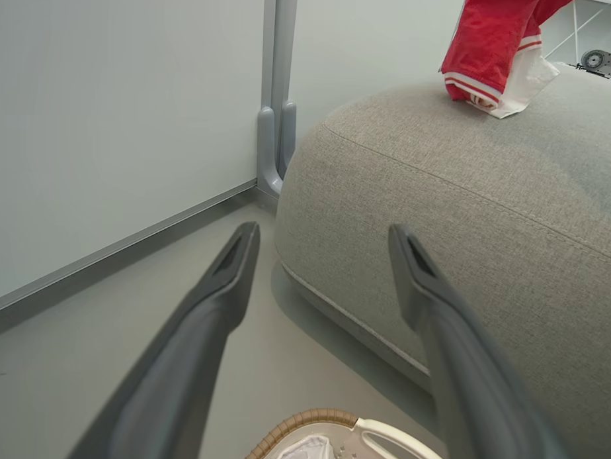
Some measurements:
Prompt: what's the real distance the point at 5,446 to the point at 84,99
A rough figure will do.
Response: 42 cm.

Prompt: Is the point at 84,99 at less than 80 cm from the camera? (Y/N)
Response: Y.

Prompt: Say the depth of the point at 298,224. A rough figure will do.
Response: 42 cm.

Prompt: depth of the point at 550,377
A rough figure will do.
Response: 28 cm.

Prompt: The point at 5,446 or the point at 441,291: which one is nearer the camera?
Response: The point at 441,291.

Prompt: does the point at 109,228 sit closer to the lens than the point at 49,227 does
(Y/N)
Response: N.

